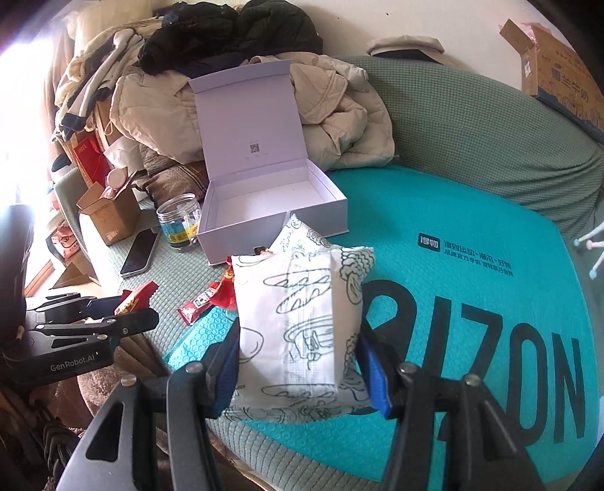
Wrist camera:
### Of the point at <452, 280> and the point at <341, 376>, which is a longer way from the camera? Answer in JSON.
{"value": "point at <452, 280>"}

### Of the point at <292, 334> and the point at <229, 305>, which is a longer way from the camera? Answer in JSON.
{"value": "point at <229, 305>"}

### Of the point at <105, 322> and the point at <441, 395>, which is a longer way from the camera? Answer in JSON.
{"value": "point at <105, 322>"}

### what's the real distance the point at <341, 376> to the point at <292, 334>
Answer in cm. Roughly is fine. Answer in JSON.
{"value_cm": 3}

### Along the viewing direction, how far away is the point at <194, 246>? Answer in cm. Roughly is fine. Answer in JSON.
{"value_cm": 39}

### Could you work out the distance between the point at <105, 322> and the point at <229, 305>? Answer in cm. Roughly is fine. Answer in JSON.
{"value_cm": 16}

